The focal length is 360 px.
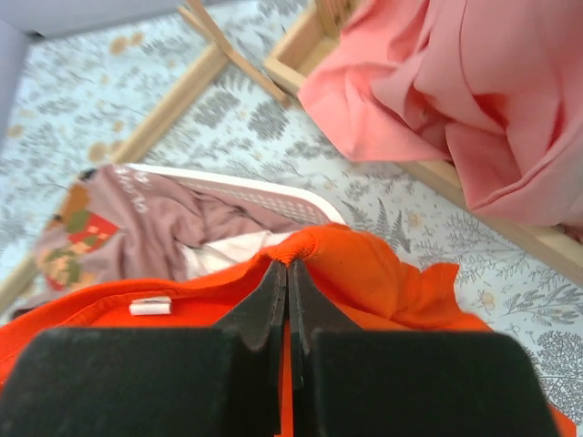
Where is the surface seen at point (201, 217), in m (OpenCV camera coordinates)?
(-0.106, -0.006, 0.420)

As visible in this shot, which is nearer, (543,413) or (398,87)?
(543,413)

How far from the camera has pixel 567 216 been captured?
0.878 ft

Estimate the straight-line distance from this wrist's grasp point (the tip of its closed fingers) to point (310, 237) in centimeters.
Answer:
1.8

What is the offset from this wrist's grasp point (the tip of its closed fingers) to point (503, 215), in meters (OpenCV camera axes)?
(0.166, -0.025, 0.128)

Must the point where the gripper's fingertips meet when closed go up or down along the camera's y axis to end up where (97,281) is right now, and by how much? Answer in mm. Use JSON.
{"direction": "down", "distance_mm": 42}

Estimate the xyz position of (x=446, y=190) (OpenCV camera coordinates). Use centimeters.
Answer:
(15.8, -3.2, 36.4)

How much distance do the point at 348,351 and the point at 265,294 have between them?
7.0 cm

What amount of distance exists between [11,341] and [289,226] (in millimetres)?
271

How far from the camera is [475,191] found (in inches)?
12.55

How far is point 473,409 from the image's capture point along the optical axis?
0.030 meters

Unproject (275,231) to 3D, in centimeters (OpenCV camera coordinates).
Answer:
(-1.9, 1.1, 41.2)

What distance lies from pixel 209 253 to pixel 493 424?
0.401 meters

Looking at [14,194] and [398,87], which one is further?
[14,194]

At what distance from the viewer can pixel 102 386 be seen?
31 millimetres

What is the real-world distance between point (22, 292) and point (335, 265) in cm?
59.8

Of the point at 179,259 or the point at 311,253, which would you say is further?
the point at 179,259

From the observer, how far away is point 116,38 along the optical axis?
2.076ft

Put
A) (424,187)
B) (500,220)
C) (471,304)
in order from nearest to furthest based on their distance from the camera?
(500,220)
(471,304)
(424,187)

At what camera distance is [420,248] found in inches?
15.20

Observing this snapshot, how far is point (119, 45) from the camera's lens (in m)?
0.626

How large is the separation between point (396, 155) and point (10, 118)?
73.2 cm

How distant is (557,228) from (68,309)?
375mm

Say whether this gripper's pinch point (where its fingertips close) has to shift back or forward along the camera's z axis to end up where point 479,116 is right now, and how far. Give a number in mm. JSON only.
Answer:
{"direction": "forward", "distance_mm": 128}

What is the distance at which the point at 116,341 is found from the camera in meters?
0.034

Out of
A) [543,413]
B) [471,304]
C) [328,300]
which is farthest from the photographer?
[471,304]

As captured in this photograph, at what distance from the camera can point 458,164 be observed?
1.106 ft
